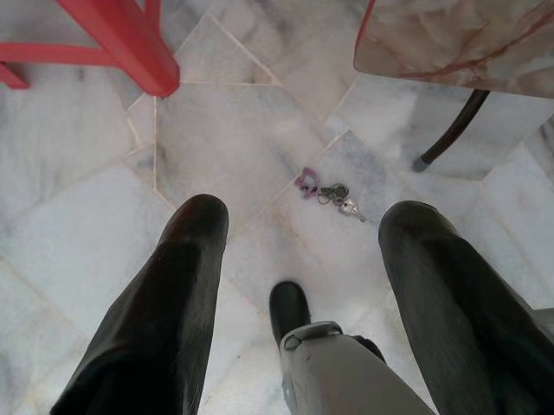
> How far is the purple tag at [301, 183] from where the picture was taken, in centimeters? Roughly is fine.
Approx. 67 centimeters.
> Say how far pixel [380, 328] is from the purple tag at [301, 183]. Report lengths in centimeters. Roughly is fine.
Approx. 31 centimeters.
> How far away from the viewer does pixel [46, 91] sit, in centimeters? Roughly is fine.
Approx. 69 centimeters.
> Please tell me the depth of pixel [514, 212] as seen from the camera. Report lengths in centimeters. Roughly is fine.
Approx. 67 centimeters.
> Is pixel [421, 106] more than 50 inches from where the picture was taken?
No.
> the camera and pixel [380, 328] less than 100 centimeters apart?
Yes.
